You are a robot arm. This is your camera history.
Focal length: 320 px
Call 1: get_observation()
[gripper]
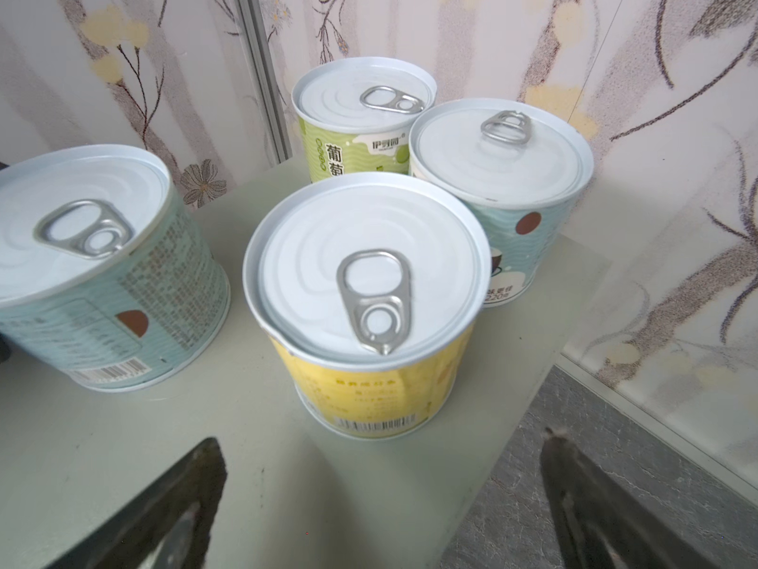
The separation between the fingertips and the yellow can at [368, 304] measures 0.042m.
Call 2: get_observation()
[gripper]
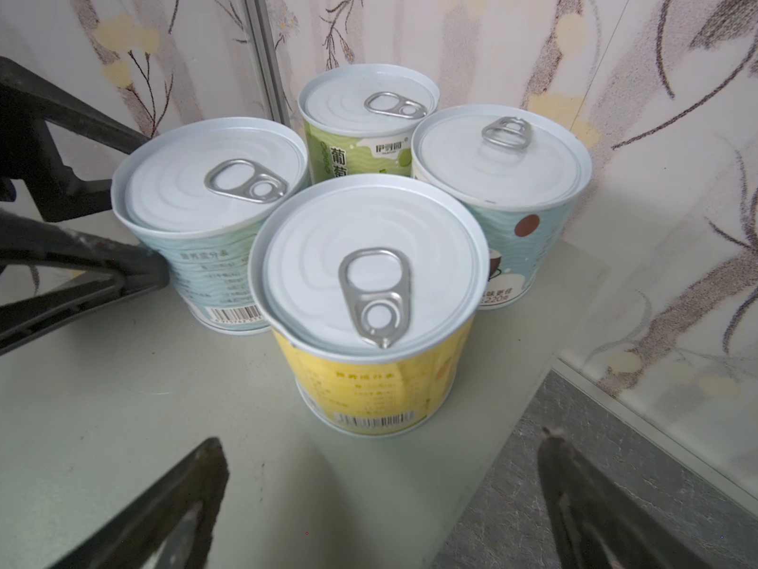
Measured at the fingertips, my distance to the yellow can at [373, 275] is 0.050m.
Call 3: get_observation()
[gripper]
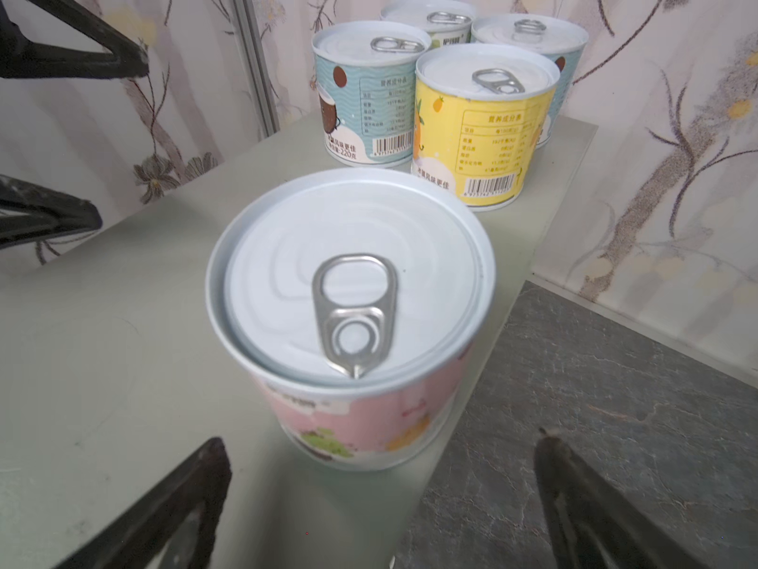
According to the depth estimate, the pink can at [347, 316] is 0.078m from the camera.
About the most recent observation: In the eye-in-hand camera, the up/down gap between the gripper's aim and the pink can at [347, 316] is 0.044m up.
